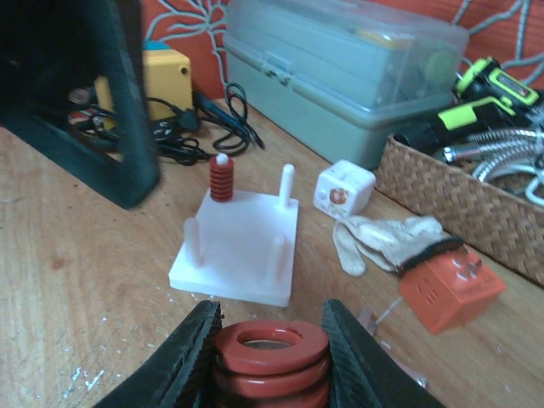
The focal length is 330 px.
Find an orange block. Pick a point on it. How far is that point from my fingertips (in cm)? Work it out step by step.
Where the fingertips would meet: at (272, 316), depth ≈ 9.6 cm
Orange block: at (450, 290), depth ≈ 28.7 cm
Ahead = object depth - fingertip depth = 28.7 - 9.6 = 19.1 cm
Right of the fingertips ≈ 15.8 cm
Down from the fingertips ≈ 4.4 cm
Distance = sqrt(ahead^2 + right^2 + down^2) = sqrt(19.1^2 + 15.8^2 + 4.4^2) = 25.2 cm
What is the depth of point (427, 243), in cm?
31.5
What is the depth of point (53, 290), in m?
0.31
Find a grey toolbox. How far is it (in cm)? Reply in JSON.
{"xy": [340, 69], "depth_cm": 47.2}
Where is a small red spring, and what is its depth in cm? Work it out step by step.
Position in the image: (222, 178)
Edge pixels: (210, 177), (233, 177)
Apparent span = 233 - 210 = 23 px
True span ≈ 2.7 cm
Depth = focal length * true span / apparent span = 330 * 2.7 / 23 = 38.7 cm
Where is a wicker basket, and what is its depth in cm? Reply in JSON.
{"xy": [459, 195], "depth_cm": 40.3}
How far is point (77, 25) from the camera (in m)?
0.11
